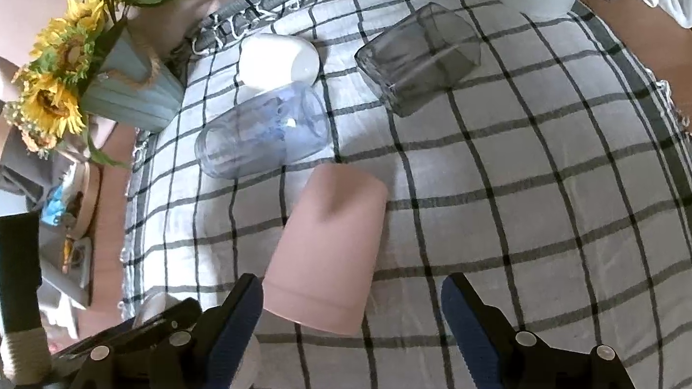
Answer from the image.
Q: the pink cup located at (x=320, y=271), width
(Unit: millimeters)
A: ~65 millimeters.
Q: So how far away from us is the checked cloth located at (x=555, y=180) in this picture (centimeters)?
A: ~19.8 centimeters.
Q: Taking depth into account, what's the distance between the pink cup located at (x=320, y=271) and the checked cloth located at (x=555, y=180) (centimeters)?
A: ~18.8 centimeters.
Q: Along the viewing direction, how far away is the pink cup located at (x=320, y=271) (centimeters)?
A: ~17.8 centimeters.
